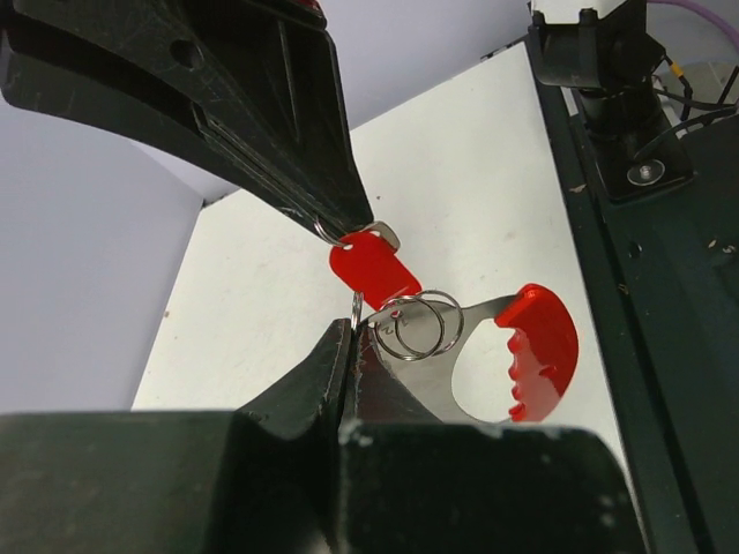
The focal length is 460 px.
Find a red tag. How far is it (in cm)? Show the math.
Pixel: (367, 266)
Opposite edges: (355, 290), (393, 252)
Apparent size = √((393 - 355)² + (290 - 252)²) = 54 px
Actual size ≈ 2.1 cm
Depth = focal length · actual size / apparent size = 460 · 2.1 / 54 = 17.9 cm
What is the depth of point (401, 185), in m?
0.631
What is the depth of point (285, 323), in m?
0.623
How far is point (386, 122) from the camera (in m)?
0.732
